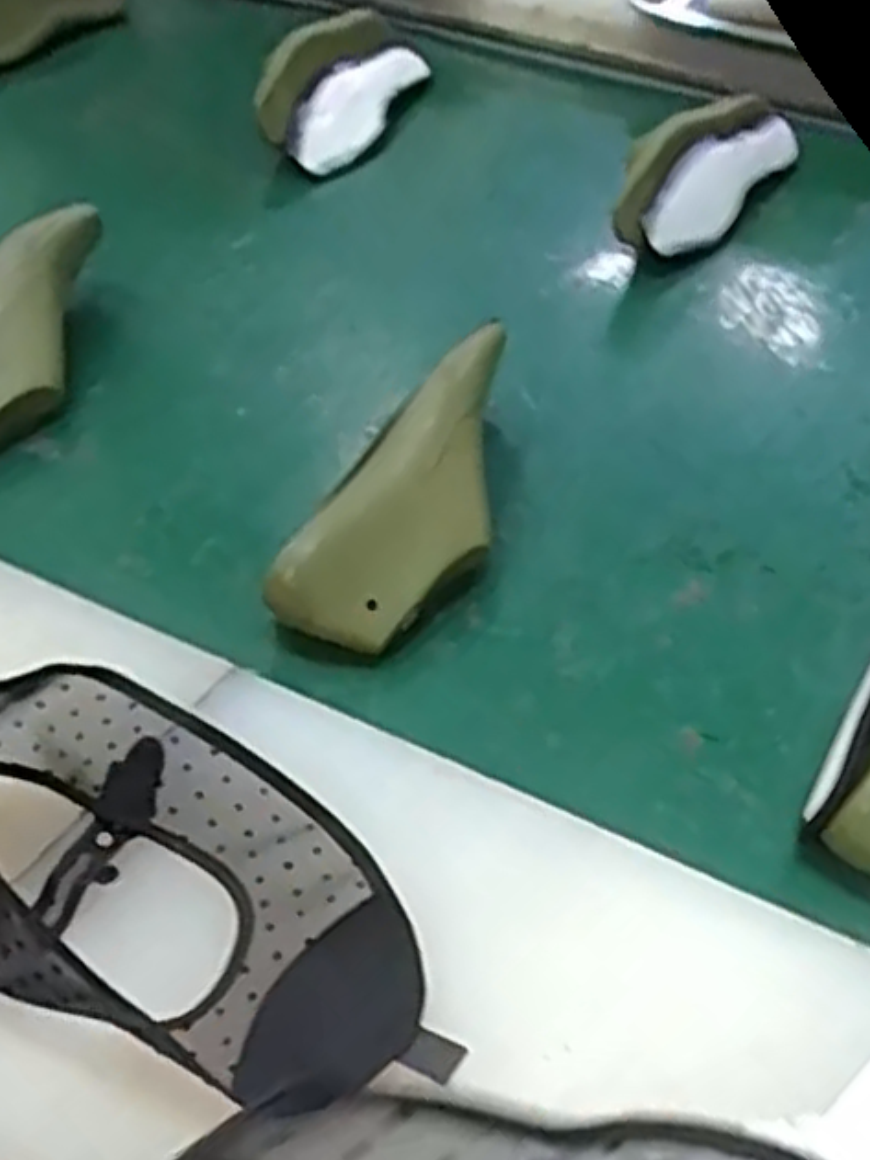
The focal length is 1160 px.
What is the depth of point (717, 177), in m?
0.93
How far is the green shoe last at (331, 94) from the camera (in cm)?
105.8
